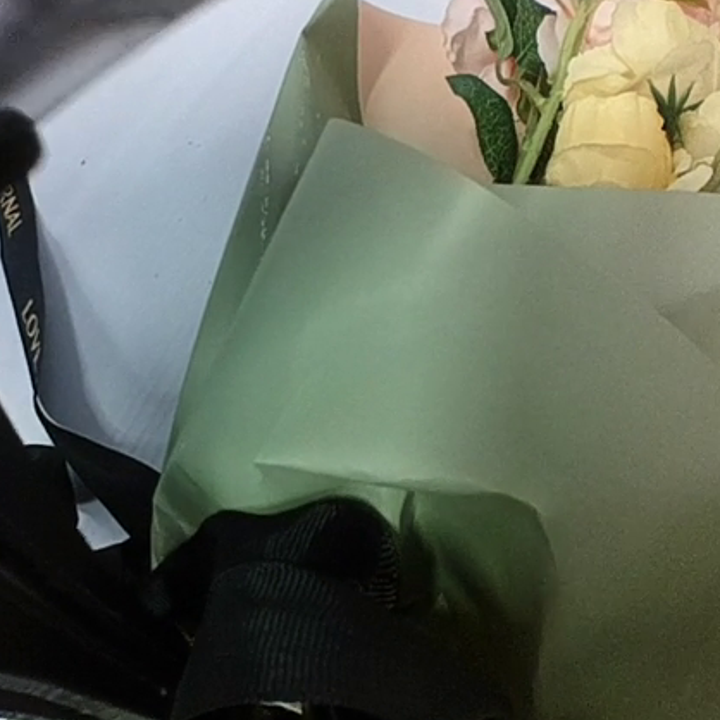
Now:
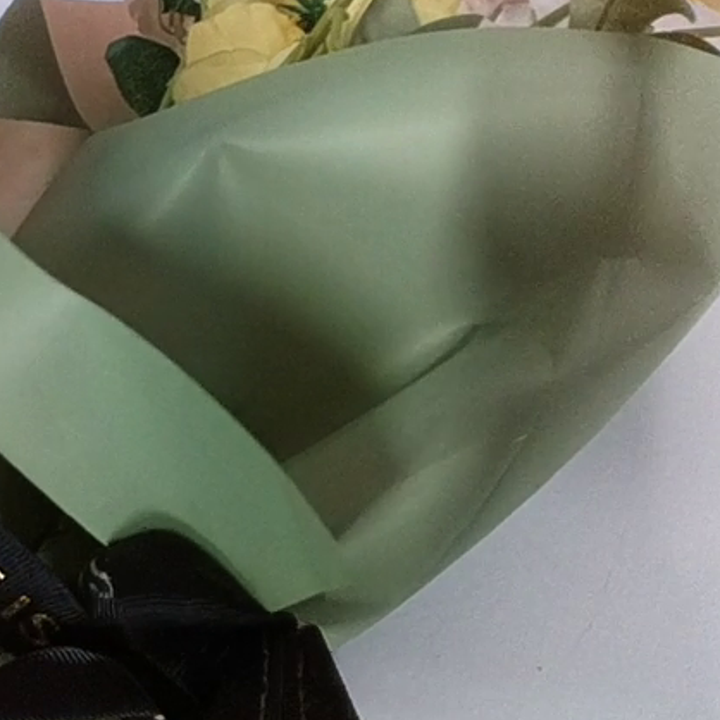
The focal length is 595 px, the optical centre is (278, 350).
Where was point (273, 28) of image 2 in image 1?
[656, 129]
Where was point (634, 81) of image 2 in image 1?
out of view
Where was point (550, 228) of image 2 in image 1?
out of view
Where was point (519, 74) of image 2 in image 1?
out of view
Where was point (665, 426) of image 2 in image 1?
out of view
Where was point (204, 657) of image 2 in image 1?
on the gripper
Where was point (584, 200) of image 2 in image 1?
out of view
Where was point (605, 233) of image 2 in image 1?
out of view
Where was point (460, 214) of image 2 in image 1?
out of view
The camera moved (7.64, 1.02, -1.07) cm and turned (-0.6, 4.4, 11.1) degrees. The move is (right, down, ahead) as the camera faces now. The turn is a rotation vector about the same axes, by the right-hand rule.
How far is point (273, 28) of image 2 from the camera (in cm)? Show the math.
Same point in image 1: (656, 129)
Lens distortion: too large to triangulate
Depth ≈ 14.2 cm
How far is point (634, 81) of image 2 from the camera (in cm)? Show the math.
Same point in image 1: out of view, so can't triangulate
Depth ≈ 7.8 cm
